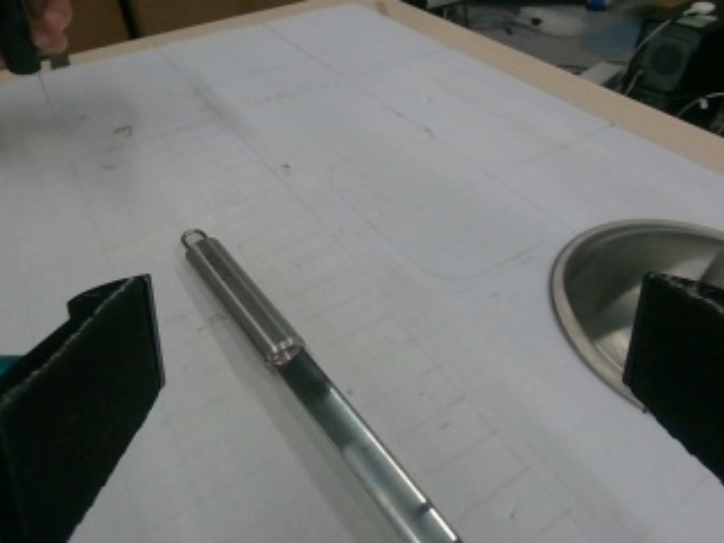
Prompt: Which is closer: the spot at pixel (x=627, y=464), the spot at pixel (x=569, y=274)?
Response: spot at pixel (x=627, y=464)

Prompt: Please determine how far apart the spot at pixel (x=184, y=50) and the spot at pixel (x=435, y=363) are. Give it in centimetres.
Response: 46.7

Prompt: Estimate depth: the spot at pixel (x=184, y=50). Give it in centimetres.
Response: 52.8

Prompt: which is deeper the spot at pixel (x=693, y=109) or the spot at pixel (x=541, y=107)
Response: spot at pixel (x=693, y=109)

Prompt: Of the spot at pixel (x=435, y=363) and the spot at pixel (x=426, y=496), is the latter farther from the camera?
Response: no

